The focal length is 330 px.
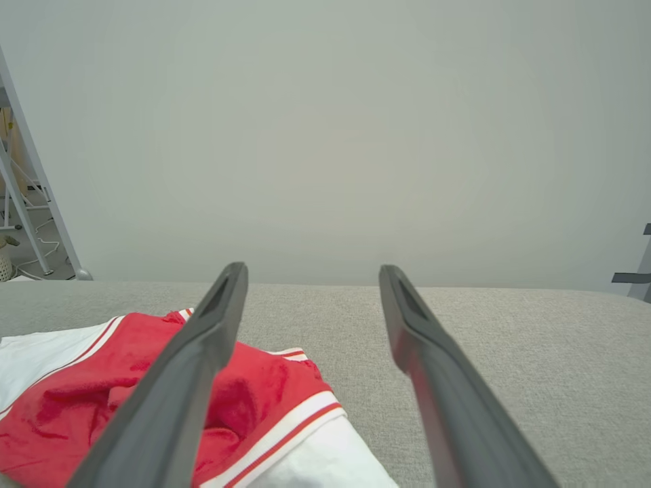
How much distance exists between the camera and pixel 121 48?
539mm

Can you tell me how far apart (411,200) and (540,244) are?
0.751 ft

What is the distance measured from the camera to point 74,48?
1.805 ft

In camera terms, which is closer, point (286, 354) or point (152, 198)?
point (286, 354)

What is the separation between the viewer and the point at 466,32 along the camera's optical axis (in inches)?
18.44

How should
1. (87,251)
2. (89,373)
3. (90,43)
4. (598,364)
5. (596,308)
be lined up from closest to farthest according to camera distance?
(89,373), (598,364), (596,308), (90,43), (87,251)

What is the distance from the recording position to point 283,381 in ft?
0.691

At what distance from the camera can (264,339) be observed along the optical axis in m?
0.341

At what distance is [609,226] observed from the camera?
22.09 inches

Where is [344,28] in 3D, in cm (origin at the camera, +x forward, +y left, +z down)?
(48.5, -2.8, -31.5)

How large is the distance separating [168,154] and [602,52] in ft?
2.286

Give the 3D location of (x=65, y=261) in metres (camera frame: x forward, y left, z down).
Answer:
(1.399, 1.164, 0.081)

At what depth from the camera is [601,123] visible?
498 mm

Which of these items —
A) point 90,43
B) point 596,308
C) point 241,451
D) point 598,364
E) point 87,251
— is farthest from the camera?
point 87,251

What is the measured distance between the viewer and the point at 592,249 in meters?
0.581

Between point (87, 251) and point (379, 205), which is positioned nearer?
point (379, 205)

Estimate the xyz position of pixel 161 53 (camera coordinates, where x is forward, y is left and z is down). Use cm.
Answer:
(53.4, 27.4, -32.1)

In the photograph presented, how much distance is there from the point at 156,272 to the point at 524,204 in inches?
29.43

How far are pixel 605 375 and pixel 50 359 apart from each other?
1.679 feet

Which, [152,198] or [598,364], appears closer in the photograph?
[598,364]

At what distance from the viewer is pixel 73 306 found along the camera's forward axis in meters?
0.412

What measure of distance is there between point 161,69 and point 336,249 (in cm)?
44.4

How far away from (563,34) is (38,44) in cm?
85.8
